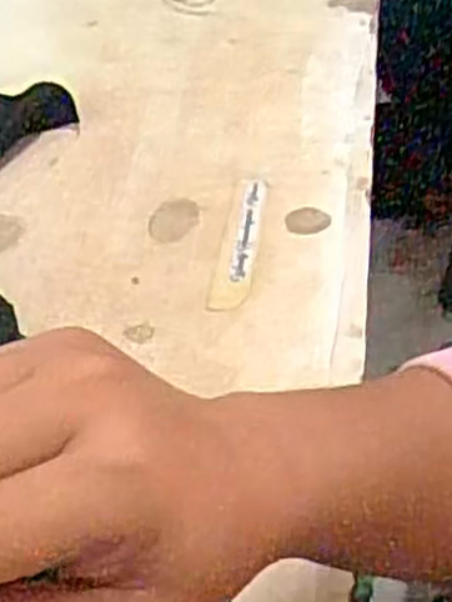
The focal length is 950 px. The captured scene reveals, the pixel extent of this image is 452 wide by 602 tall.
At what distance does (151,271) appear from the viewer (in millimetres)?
553

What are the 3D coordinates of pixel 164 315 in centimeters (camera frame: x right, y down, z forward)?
(-3.4, 0.8, 52.6)

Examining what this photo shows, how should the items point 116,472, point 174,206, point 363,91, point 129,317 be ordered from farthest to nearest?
point 363,91 → point 174,206 → point 129,317 → point 116,472

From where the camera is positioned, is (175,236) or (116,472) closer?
(116,472)

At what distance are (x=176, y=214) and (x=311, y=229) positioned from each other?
0.083m

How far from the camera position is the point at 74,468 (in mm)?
205

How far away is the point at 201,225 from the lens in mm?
577

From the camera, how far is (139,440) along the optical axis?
0.710ft

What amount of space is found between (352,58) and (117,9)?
194 millimetres

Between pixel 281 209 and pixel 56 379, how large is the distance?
0.367m

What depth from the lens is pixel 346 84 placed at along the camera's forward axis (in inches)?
25.84

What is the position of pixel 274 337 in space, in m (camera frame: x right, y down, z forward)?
(0.025, 0.020, 0.505)

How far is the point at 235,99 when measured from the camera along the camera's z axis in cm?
66.0

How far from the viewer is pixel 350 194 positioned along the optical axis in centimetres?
57.9

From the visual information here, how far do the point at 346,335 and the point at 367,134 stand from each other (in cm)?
16.7

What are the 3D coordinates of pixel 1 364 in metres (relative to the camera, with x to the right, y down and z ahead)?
(-0.054, 0.015, 0.227)

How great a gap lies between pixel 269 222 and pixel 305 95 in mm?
125

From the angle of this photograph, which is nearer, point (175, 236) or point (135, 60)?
point (175, 236)

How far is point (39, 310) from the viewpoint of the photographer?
1.749ft

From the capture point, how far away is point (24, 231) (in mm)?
578

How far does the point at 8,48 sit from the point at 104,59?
0.078 m

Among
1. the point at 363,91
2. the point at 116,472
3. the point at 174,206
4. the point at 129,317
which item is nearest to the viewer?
the point at 116,472

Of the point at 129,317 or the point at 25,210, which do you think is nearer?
the point at 129,317
